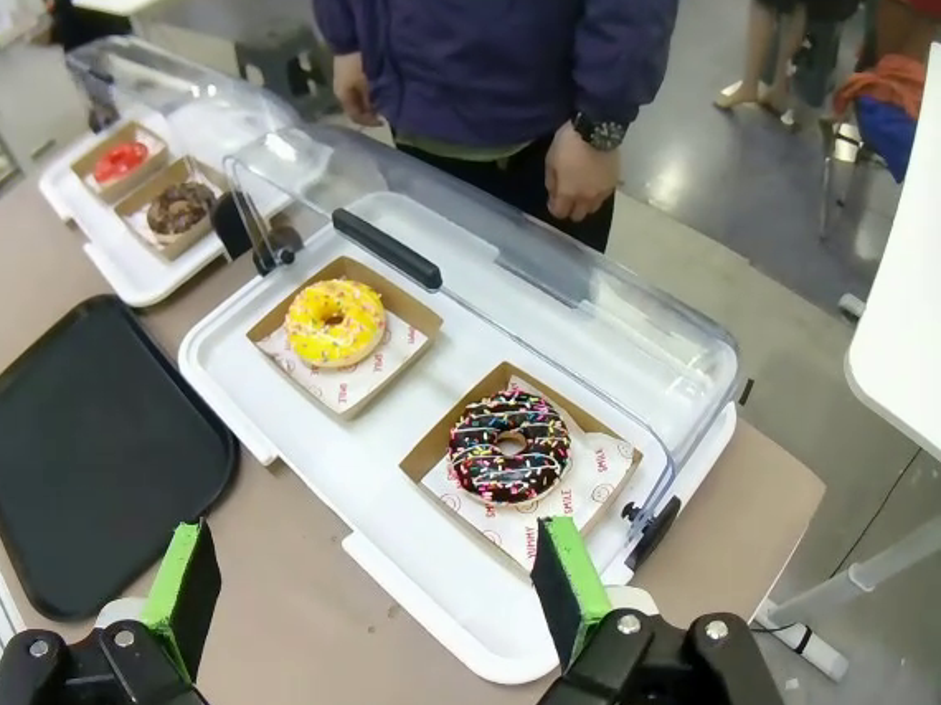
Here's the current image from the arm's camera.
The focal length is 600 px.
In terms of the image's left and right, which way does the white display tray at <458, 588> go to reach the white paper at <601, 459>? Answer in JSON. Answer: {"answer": "right"}
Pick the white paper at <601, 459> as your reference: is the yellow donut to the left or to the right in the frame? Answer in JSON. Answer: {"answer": "left"}
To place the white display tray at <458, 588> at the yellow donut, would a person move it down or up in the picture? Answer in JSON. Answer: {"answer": "up"}
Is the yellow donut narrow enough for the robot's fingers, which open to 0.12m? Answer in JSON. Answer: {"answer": true}
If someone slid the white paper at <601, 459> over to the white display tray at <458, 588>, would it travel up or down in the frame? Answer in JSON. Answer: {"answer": "down"}
